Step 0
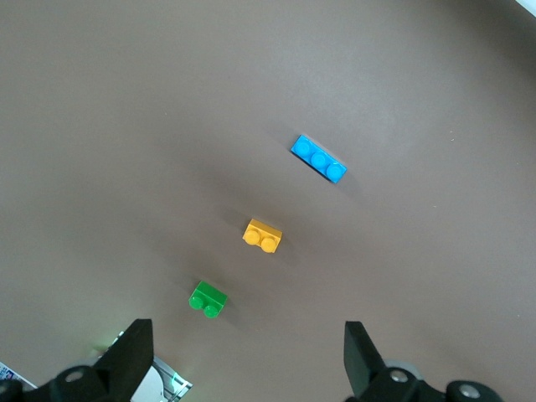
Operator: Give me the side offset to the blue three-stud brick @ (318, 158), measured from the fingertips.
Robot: right 8.7 centimetres
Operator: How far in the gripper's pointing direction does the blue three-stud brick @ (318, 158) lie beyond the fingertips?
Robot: approximately 37.0 centimetres
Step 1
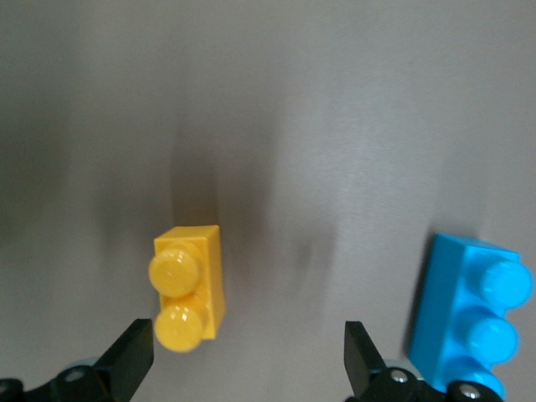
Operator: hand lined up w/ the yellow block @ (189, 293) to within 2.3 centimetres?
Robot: no
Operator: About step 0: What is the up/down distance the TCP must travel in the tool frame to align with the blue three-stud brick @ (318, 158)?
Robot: up 10.4 centimetres
